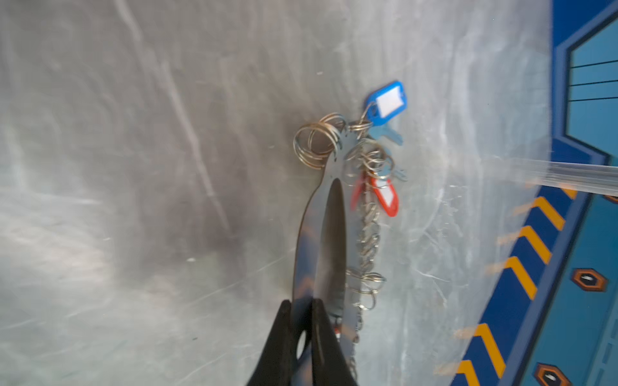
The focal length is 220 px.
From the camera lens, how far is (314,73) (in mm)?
129

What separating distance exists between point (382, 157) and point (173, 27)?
0.496ft

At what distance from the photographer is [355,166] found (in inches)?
6.10

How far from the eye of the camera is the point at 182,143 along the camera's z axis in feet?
0.328

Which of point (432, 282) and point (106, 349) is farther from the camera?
point (432, 282)

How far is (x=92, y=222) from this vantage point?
0.290ft

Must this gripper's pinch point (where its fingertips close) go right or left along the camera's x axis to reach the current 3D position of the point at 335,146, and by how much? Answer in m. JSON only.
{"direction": "right", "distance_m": 0.022}

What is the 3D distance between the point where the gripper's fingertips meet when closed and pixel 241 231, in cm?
5.2

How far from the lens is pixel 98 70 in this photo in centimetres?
8.1

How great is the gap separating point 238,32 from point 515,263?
709 millimetres

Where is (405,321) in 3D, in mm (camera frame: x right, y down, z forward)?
(124, 151, 259)

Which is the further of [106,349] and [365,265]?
[365,265]

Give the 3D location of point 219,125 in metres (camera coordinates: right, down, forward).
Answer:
(-0.040, -0.028, 0.107)

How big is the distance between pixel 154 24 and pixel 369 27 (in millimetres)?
125

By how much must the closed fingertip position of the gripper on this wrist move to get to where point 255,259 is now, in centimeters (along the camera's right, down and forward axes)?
(-2.7, -0.9, 3.8)

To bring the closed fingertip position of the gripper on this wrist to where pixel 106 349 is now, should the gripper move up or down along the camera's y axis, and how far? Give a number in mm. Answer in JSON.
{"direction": "down", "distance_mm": 20}

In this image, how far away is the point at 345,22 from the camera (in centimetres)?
13.4

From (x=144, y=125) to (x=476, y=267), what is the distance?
47.4cm

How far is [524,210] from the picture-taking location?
0.467 m

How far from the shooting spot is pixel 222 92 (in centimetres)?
10.5

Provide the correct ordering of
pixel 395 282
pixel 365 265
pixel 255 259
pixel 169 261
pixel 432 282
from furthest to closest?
pixel 432 282 > pixel 395 282 > pixel 365 265 > pixel 255 259 > pixel 169 261

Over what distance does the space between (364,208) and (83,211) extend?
0.160 m

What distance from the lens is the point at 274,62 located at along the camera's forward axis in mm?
115

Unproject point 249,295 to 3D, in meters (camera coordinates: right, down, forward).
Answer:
(-0.032, 0.064, 0.135)

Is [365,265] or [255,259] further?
[365,265]

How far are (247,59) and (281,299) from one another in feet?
0.460

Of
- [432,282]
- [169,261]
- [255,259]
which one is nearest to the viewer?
[169,261]
